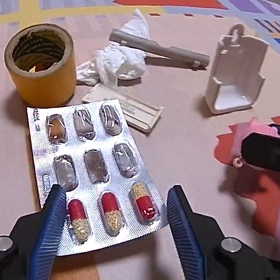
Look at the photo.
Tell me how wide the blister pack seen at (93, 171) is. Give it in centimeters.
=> Something like 5.5 centimeters.
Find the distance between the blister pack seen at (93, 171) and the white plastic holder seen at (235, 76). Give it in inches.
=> My estimate is 5.8 inches.
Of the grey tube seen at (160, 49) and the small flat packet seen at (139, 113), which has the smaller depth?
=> Looks like the small flat packet.
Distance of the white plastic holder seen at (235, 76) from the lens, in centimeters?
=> Estimated at 21.0 centimeters.
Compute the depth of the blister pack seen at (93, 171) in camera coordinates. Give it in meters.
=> 0.134 meters.
